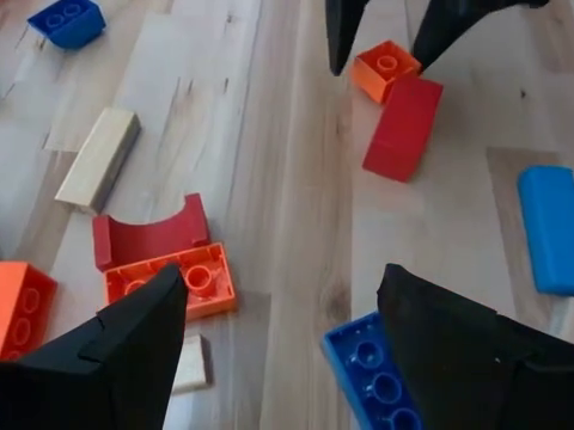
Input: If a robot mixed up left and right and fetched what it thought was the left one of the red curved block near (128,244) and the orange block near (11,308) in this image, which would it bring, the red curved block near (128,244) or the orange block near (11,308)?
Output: the red curved block
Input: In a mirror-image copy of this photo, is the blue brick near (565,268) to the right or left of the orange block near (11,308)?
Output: left
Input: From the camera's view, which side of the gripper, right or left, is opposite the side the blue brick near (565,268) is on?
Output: left
